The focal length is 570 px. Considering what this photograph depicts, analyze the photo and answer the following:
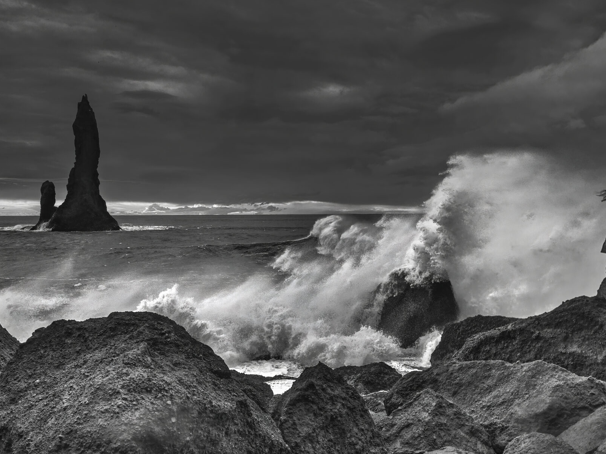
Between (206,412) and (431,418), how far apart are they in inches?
74.9

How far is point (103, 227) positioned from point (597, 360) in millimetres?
62426

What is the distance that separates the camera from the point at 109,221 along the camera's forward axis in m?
64.6

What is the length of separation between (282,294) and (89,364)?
13.2 m

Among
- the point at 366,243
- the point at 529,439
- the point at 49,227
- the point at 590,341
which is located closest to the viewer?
the point at 529,439

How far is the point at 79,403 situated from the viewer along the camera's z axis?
9.03ft

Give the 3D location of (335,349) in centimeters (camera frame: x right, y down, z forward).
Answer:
(66, 247, 1142)

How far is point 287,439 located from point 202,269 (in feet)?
79.2

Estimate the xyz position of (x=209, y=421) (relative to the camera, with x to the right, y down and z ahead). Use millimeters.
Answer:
(-478, 1002, 2896)

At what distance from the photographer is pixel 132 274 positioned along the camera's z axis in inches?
1020

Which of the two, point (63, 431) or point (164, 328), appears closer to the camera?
point (63, 431)

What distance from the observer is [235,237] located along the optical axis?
55.3 m

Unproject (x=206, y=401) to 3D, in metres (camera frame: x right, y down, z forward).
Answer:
(-0.51, 0.92, 2.96)

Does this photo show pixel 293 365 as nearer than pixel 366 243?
Yes

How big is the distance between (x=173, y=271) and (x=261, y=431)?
79.2 feet

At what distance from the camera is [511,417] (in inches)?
173

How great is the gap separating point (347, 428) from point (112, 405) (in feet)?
5.42

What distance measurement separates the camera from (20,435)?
9.19 ft

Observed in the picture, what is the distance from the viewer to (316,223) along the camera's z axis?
120ft

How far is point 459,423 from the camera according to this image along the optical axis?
13.6 ft

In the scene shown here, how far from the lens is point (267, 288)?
701 inches

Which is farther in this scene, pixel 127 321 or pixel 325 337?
pixel 325 337

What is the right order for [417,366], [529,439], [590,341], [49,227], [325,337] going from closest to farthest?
[529,439] < [590,341] < [417,366] < [325,337] < [49,227]
